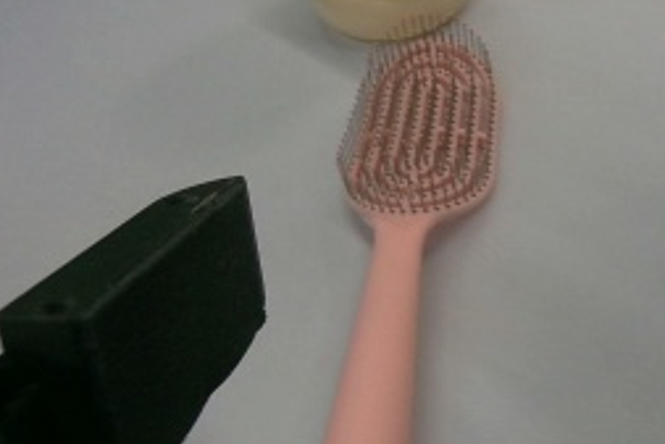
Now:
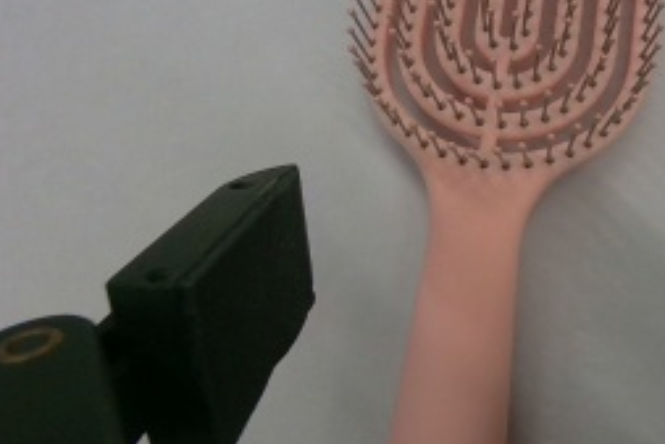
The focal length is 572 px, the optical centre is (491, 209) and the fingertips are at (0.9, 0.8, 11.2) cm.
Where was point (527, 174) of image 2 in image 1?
[425, 214]
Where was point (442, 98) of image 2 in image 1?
[383, 190]
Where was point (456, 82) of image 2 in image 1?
[390, 184]
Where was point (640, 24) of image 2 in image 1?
[484, 158]
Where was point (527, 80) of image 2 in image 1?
[426, 180]
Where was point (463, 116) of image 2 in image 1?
[393, 196]
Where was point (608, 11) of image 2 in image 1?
[468, 153]
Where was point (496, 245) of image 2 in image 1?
[409, 245]
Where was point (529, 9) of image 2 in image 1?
[428, 154]
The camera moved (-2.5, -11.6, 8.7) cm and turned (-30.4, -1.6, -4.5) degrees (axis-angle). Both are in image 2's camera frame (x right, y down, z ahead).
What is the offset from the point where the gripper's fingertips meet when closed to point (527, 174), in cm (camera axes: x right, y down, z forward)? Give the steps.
In image 1: (425, 214)
Lens distortion: small
Without the rotation = (425, 214) rotated by (30.4, 1.6, 4.5) degrees = (446, -125)
Disparity in y = -125 - 174 = -299 px
Pixels from centre = -125 - 209 = -334 px
Depth = (focal length · move down - pixels from centre · move ahead) / disparity = (572 · (-11.6) - (-334) · 8.7) / (-299) = (-6635.2 - (-2905.8)) / (-299) = -3729.4 / (-299) = 12.5 cm
Right of the camera = (x - centre x) · depth / focal length = (527 - 491) · 12.5 / 572 = 0.8 cm
Down from the camera = (y - centre y) · depth / focal length = (174 - 209) · 12.5 / 572 = -0.8 cm
From the fingertips = (right, down, depth) - fingertips = (0.8, -0.8, 12.5) - (0.9, 0.8, 11.2) = (-0.1, -1.6, 1.3) cm
Between the fingers? no
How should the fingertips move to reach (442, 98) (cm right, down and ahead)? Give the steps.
In image 1: (383, 190)
Lens distortion: small
Without the rotation = (383, 190) rotated by (30.4, 1.6, 4.5) degrees = (397, -162)
Disparity in y = -162 - 98 = -260 px
Pixels from centre = -162 - 209 = -371 px
Depth = (focal length · move down - pixels from centre · move ahead) / disparity = (572 · (-11.6) - (-371) · 8.7) / (-260) = (-6635.2 - (-3227.7)) / (-260) = -3407.5 / (-260) = 13.1 cm
Right of the camera = (x - centre x) · depth / focal length = (442 - 491) · 13.1 / 572 = -1.1 cm
Down from the camera = (y - centre y) · depth / focal length = (98 - 209) · 13.1 / 572 = -2.5 cm
From the fingertips = (right, down, depth) - fingertips = (-1.1, -2.5, 13.1) - (0.9, 0.8, 11.2) = (-2.0, -3.3, 1.9) cm
Between the fingers? no
